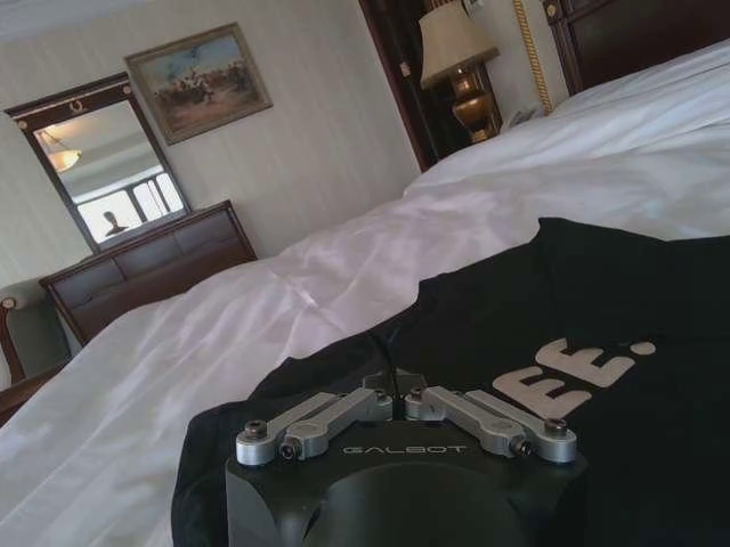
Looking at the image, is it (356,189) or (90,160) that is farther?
(356,189)

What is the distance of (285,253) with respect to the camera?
51.12 inches

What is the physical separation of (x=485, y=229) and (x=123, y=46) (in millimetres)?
3295

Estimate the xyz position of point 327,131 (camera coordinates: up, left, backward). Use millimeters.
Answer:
(1155, 305, -3501)

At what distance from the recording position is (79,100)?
2.875m

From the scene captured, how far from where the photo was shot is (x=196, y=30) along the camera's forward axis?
3.107 metres

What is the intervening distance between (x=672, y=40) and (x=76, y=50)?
10.813 feet

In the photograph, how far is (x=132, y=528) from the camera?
0.300 m

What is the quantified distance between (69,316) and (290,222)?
1580 mm

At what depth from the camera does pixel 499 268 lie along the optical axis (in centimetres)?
47.4

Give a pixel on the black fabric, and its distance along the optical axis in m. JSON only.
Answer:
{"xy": [639, 286], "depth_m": 0.330}

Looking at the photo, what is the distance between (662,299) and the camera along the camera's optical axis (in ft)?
1.002

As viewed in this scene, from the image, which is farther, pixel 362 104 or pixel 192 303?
pixel 362 104

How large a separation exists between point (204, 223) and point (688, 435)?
288.4 cm

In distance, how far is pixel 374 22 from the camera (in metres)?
3.403

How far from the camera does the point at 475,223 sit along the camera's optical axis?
2.305ft

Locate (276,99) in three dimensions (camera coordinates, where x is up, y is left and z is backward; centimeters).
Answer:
(134.4, 67.5, -334.4)

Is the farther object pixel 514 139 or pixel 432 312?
pixel 514 139
